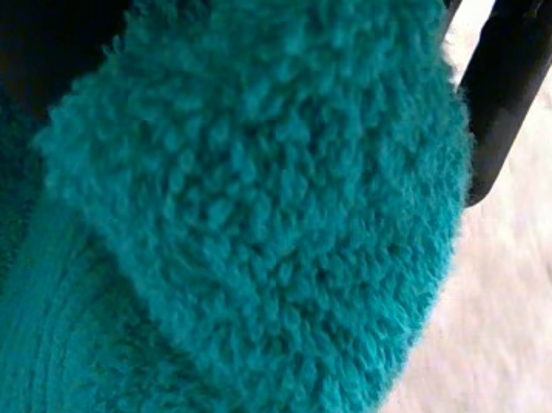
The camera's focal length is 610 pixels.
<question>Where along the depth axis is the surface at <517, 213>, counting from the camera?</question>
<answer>58.4 centimeters</answer>
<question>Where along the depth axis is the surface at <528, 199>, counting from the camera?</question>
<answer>59.1 centimeters</answer>
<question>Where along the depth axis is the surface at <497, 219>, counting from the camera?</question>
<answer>57.7 centimeters</answer>
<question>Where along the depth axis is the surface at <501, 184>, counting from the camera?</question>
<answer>58.9 centimeters</answer>
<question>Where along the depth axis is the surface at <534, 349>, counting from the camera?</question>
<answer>54.4 centimeters</answer>
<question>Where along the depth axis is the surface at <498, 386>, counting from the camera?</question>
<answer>52.6 centimeters</answer>
